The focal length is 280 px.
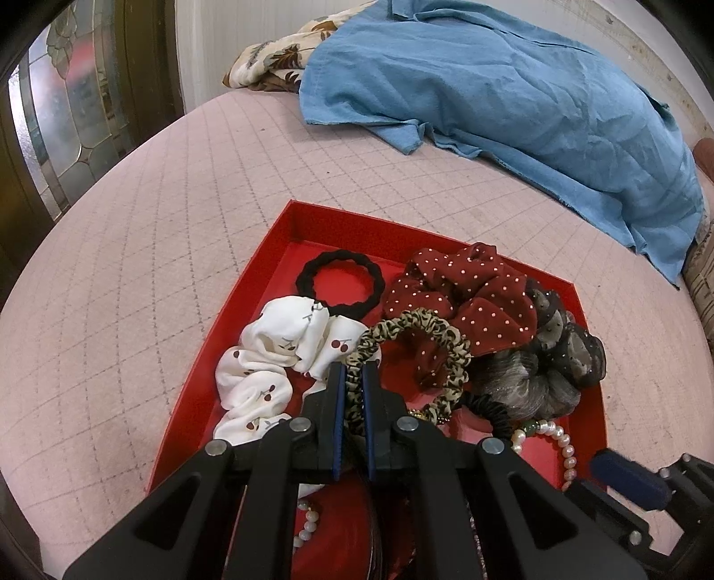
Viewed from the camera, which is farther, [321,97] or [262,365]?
[321,97]

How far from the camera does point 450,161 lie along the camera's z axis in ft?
1.131

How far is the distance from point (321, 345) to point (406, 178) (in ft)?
0.799

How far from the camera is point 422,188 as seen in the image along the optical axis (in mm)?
279

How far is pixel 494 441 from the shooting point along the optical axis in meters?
0.064

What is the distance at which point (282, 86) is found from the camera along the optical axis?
0.416 metres

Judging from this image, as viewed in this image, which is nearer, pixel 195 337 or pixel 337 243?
pixel 195 337

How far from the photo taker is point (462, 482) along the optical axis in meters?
0.063

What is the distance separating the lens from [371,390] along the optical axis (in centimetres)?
9.4

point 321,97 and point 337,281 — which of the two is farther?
point 321,97

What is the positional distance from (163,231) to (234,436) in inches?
7.89

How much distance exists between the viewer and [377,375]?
0.344 ft

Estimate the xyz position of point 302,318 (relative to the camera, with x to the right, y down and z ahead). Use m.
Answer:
(-0.022, 0.008, 0.111)

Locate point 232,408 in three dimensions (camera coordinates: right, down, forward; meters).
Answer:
(-0.053, 0.048, 0.104)

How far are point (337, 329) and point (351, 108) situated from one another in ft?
1.283

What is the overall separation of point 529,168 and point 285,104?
1.452ft

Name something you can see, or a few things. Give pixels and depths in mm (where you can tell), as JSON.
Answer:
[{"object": "blue garment", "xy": [513, 103], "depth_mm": 296}, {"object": "red dotted scrunchie", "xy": [469, 295], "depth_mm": 127}, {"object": "floral cloth", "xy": [272, 67]}, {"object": "red tray", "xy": [286, 241], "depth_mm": 189}, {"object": "black hair tie", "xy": [339, 286]}, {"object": "white cherry scrunchie", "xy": [268, 366], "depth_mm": 113}]

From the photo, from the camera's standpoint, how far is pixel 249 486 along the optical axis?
0.051 metres
